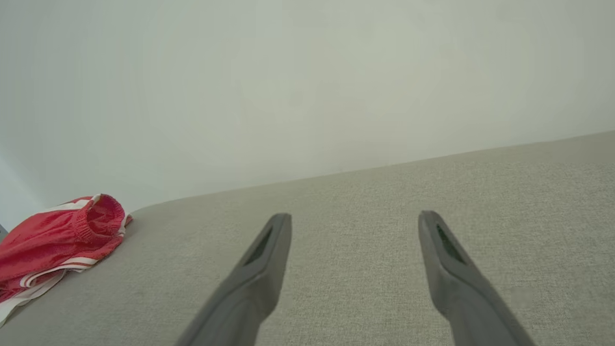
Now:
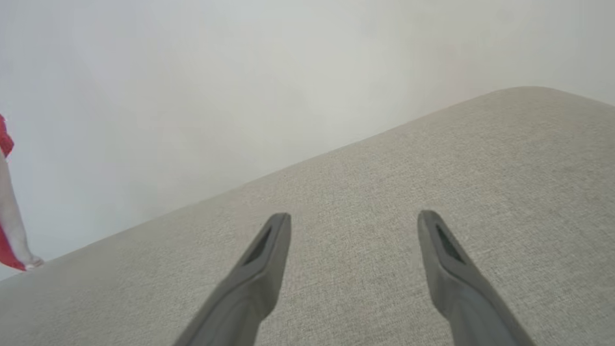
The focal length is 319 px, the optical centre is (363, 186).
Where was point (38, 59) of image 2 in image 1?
[257, 18]
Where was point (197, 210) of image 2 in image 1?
[375, 177]
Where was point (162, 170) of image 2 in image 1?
[329, 132]
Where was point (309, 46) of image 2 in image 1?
[499, 36]
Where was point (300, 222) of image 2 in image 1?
[499, 214]
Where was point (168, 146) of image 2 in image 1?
[340, 112]
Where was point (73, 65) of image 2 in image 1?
[283, 27]
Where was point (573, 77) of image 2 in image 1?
out of view
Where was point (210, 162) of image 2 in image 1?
[371, 133]
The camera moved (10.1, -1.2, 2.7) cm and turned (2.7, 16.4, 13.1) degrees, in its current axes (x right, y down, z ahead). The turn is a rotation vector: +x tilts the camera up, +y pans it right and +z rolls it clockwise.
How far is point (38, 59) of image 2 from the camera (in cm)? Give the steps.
Match in image 1: (257, 18)
Lens distortion: too large to triangulate
Depth by eye ≈ 47.2 cm
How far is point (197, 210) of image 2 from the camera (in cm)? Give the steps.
Match in image 1: (375, 177)
Lens distortion: small
Without the rotation = (375, 177) rotated by (-2.7, -16.4, -13.1) degrees = (282, 200)
Disparity in x = 282 - 197 = 85 px
Pixels from centre = 282 - 363 = -81 px
Depth = (focal length · move right - pixels from centre · move ahead) / disparity = (319 · 10.1 - (-81) · 2.7) / 85 = (3221.9 - (-218.7)) / 85 = 3440.6 / 85 = 40.5 cm
